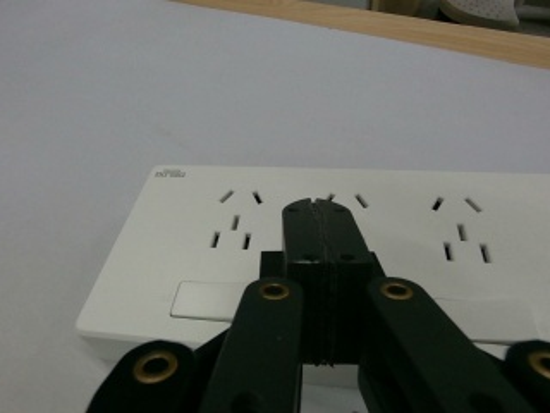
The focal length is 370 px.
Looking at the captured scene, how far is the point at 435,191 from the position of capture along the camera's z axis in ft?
0.502

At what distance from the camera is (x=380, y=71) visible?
0.876ft

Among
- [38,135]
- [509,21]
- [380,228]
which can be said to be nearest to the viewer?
[380,228]

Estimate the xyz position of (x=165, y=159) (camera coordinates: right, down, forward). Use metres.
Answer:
(-0.065, -0.028, 0.224)

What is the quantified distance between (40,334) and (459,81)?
27.6cm

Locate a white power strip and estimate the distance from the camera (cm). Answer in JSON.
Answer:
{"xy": [519, 233], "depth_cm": 13.6}

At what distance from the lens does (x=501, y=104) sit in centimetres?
22.7

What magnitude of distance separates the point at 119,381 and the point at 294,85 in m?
0.242

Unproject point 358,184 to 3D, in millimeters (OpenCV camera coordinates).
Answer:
(36, -9, 160)

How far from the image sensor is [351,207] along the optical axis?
15.3 centimetres

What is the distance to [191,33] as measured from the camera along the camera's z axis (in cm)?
34.2

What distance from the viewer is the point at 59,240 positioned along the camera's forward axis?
0.621 ft

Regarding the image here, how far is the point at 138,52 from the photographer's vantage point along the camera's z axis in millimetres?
327

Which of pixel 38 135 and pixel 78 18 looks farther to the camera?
pixel 78 18

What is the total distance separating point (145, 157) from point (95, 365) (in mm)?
124

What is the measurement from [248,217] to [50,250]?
4.16 inches

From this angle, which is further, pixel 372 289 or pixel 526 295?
pixel 526 295

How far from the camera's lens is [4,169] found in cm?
23.4
